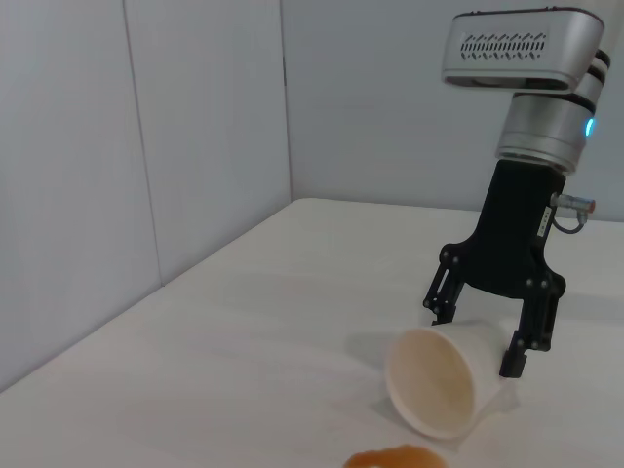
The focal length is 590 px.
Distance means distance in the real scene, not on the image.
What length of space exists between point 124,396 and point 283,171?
55.8cm

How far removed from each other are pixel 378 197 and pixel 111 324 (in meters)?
0.505

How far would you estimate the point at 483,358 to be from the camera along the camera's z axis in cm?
39.8

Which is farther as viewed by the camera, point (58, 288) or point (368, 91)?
point (368, 91)

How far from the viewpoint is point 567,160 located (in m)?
0.391

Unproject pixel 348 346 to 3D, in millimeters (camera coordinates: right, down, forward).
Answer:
(38, 99, 530)

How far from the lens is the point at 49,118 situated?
50.0 cm

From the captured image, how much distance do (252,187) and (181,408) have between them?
458 mm

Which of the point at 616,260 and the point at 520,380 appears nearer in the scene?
the point at 520,380

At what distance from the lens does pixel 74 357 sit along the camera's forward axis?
52.2cm

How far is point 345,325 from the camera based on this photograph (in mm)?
568

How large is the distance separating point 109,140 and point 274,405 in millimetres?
298

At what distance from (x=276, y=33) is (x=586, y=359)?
0.625 m

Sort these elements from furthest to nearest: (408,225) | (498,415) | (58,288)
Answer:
(408,225) > (58,288) > (498,415)

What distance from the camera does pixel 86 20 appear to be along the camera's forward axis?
52.8cm

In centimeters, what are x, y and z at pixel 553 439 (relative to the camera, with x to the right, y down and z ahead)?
(16.9, 13.9, 40.9)

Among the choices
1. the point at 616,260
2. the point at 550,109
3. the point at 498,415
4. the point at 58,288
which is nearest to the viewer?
the point at 550,109

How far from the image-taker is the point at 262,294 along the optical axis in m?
0.636

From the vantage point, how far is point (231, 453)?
40.0cm

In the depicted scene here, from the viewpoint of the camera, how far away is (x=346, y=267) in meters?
0.703

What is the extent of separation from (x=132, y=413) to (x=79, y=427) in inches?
1.44

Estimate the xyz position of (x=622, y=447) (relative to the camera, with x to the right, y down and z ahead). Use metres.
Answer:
(0.212, 0.141, 0.400)

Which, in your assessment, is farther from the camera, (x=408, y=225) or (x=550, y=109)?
(x=408, y=225)
